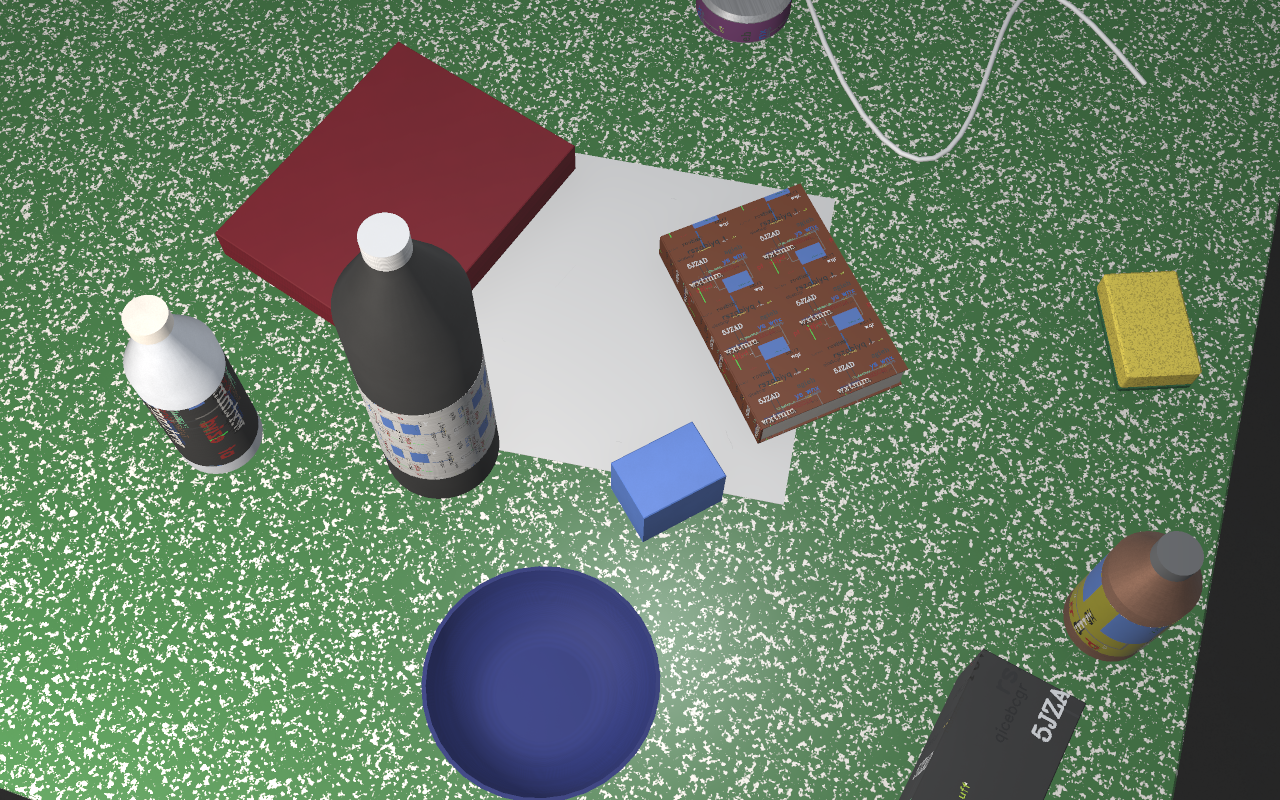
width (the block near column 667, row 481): 76 millimetres
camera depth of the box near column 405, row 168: 1170 millimetres
